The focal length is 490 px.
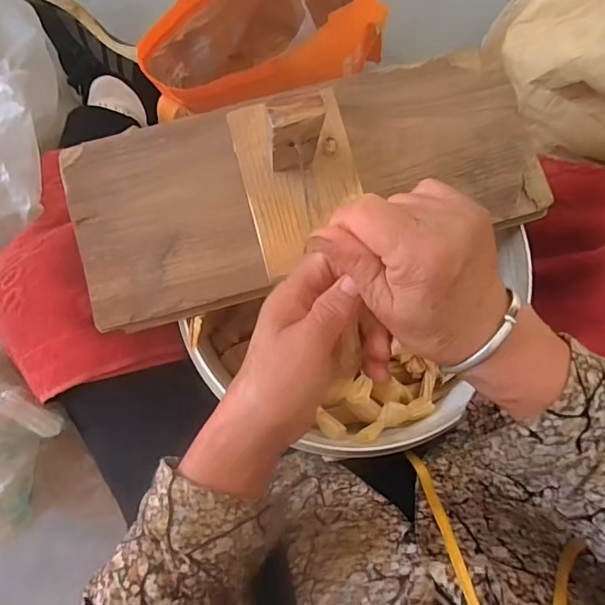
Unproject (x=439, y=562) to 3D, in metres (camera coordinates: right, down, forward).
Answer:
(0.084, 0.160, 0.301)

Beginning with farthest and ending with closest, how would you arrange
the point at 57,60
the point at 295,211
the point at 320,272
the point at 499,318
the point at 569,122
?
the point at 57,60 > the point at 569,122 > the point at 295,211 > the point at 320,272 > the point at 499,318

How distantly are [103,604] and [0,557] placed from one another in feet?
1.812

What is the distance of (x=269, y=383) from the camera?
26.2 centimetres

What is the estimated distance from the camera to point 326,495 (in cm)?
40.1

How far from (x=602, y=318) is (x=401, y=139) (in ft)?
0.783

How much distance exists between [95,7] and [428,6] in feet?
1.794

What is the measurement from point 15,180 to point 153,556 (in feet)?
1.207

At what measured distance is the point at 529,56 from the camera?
21.16 inches

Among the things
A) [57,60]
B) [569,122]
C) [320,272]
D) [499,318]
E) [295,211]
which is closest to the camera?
[499,318]

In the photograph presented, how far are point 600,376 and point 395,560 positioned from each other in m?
0.167

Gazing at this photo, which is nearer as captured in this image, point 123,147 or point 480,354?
point 480,354

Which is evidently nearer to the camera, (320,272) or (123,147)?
(320,272)

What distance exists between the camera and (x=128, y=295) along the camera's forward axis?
39.3cm

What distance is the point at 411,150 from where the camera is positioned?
0.414 meters

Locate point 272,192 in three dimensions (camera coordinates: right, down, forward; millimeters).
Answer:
(-23, -87, 387)

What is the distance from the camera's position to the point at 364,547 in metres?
0.332

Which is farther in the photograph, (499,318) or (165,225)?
(165,225)

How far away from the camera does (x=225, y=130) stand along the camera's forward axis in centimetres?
40.2

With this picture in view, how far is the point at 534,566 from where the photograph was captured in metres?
0.314

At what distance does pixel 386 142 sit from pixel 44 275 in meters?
0.316

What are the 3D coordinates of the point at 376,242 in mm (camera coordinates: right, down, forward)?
(37, -30, 246)

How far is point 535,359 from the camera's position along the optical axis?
267mm
